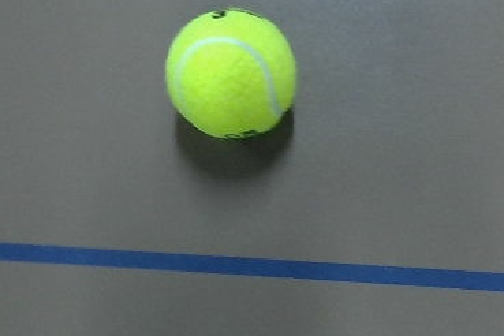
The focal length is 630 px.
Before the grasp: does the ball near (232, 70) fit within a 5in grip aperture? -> Yes
